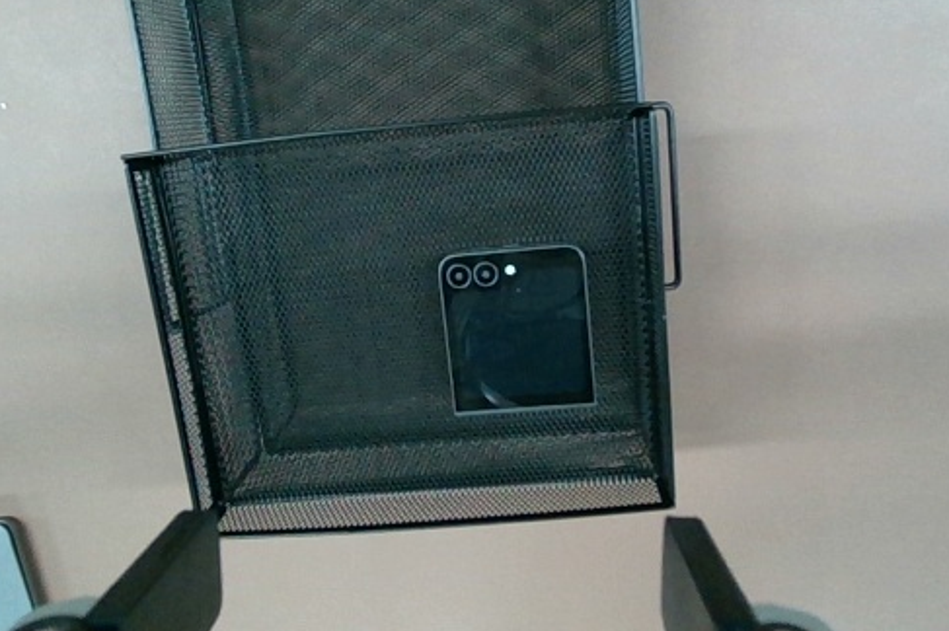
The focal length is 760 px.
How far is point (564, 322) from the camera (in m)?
0.372
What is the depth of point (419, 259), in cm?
49.4
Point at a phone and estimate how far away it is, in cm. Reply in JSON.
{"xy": [513, 300], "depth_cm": 37.2}
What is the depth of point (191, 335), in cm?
39.7
